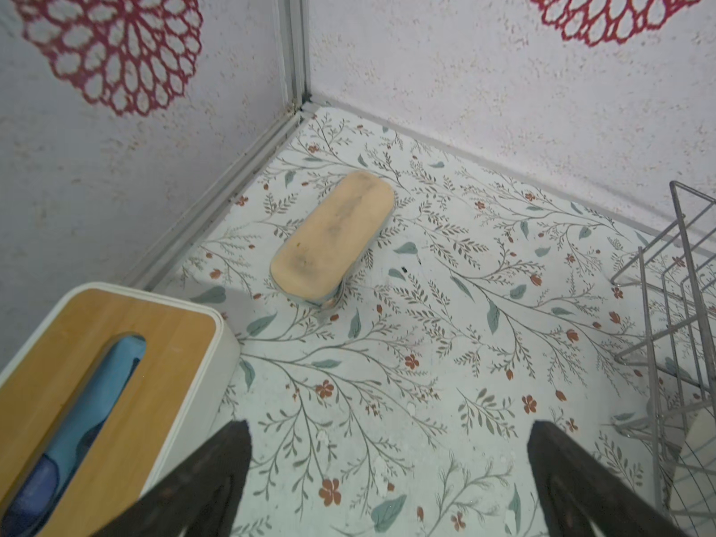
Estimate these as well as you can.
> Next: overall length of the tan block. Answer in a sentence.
I make the tan block about 17.1 centimeters.
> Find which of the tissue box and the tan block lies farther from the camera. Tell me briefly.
the tan block
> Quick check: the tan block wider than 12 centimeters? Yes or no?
No.
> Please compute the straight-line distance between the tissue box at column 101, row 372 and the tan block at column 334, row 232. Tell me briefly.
roughly 21.4 centimeters
